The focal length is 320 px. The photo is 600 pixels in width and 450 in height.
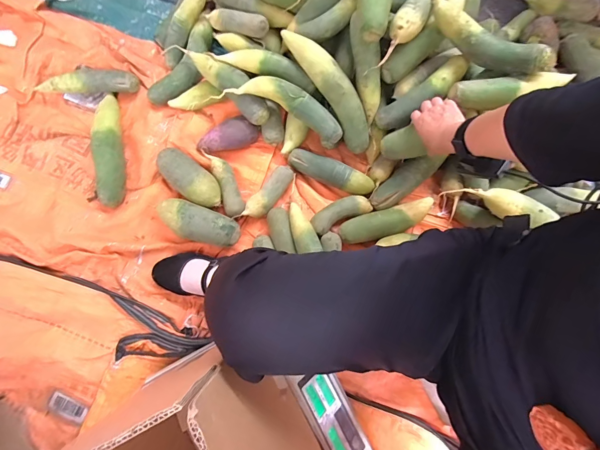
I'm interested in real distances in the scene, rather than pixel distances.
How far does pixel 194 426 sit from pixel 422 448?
62.4 centimetres

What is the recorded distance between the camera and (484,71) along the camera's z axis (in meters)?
0.634

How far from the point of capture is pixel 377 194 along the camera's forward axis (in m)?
0.718

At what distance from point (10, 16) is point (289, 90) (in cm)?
78.7

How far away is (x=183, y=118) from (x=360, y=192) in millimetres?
462

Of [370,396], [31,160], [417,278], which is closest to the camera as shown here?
[417,278]

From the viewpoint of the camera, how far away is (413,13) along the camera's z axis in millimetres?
612

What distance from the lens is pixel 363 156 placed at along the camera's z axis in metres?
0.766

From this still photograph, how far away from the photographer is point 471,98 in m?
0.584

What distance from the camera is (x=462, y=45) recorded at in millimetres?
618

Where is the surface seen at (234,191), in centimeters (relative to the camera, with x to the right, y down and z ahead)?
(-14.4, -7.4, 70.4)

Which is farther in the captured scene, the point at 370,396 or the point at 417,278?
the point at 370,396

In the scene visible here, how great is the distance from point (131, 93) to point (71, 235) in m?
0.370

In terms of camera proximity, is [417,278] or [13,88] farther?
[13,88]

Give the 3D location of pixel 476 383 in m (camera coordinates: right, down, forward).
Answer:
(0.175, 0.158, 0.319)

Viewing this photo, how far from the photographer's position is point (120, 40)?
816mm

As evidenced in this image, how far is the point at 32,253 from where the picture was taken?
27.34 inches

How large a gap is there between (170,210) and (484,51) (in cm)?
68.0

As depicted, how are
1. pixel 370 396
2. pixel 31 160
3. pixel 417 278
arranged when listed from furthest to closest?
pixel 31 160
pixel 370 396
pixel 417 278

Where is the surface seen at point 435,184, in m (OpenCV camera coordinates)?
(0.324, -0.097, 0.762)

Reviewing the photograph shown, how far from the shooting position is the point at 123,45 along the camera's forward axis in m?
0.814

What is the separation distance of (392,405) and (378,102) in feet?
2.100

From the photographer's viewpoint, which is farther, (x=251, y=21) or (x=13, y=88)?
(x=13, y=88)
